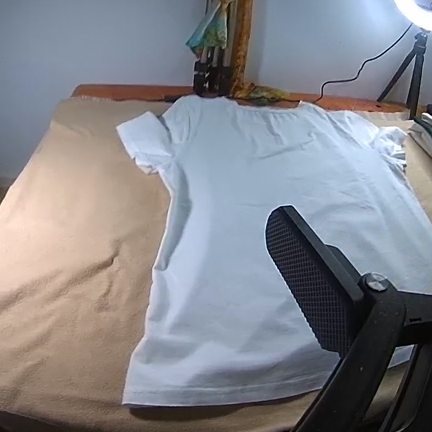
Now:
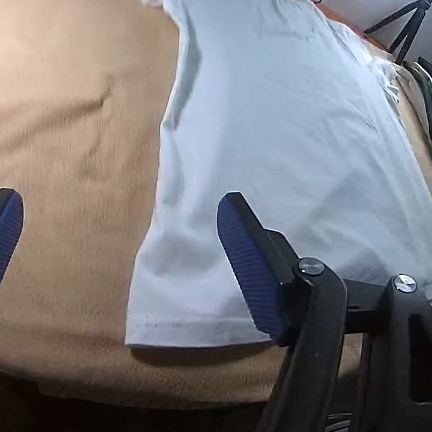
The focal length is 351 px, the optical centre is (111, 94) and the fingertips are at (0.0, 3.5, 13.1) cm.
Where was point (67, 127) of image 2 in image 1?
[89, 280]
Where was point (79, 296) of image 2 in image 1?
[95, 379]
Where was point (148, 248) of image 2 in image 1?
[139, 348]
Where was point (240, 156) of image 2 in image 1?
[215, 277]
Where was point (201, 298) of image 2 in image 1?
[174, 376]
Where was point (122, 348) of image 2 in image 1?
[123, 408]
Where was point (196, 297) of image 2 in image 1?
[170, 376]
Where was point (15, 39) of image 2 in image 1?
[51, 223]
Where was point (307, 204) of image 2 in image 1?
[275, 302]
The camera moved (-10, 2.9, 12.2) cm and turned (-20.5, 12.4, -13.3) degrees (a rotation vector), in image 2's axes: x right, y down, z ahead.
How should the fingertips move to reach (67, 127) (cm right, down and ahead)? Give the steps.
Same point in image 1: (89, 280)
Lens distortion: too large to triangulate
Depth by eye ≈ 23.7 cm
Right of the camera = (x - centre x) × depth / focal length = (67 - 111) × 23.7 / 351 = -3.0 cm
Down from the camera = (y - centre y) × depth / focal length = (127 - 94) × 23.7 / 351 = 2.2 cm
Offset = (right, down, depth) - fingertips = (-3.0, 2.2, 23.7) - (0.0, 3.5, 13.1) = (-3.0, -1.3, 10.6) cm
Between the fingers? no
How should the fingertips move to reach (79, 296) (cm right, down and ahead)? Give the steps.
Same point in image 1: (95, 379)
Lens distortion: too large to triangulate
Depth by eye ≈ 16.5 cm
Right of the camera ≈ -1.7 cm
Down from the camera ≈ 10.8 cm
Offset = (right, down, depth) - fingertips = (-1.7, 10.8, 16.5) - (0.0, 3.5, 13.1) = (-1.7, 7.3, 3.4) cm
Between the fingers? no
